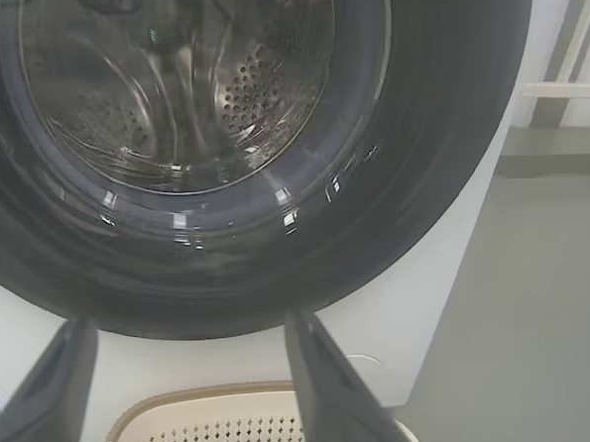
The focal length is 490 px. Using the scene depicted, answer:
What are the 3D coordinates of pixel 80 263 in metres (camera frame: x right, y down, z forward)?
(-0.183, 0.036, 0.396)

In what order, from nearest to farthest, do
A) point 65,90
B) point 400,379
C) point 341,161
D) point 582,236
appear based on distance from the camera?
point 65,90
point 341,161
point 400,379
point 582,236

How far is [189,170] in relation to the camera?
46.8 centimetres

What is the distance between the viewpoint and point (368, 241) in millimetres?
462

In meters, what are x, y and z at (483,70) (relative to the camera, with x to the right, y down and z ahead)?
(0.140, -0.112, 0.412)

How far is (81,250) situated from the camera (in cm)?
39.4

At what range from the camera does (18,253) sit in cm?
37.0

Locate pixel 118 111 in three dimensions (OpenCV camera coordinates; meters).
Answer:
(-0.154, -0.096, 0.421)

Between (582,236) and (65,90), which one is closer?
(65,90)

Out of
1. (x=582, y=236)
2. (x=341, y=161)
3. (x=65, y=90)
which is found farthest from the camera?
(x=582, y=236)

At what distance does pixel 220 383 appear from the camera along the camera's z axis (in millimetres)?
545

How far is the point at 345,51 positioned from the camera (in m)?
0.446

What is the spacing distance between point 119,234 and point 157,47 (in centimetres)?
16.2

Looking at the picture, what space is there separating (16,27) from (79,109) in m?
0.078

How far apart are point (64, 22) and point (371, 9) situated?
0.786 ft

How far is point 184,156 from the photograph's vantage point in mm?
463

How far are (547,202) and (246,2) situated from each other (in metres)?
1.223

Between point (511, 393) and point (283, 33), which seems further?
point (511, 393)

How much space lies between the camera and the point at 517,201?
140.2 centimetres

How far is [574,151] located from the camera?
1.613m

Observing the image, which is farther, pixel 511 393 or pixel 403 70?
pixel 511 393

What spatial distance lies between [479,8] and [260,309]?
294mm

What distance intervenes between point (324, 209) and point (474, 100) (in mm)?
144
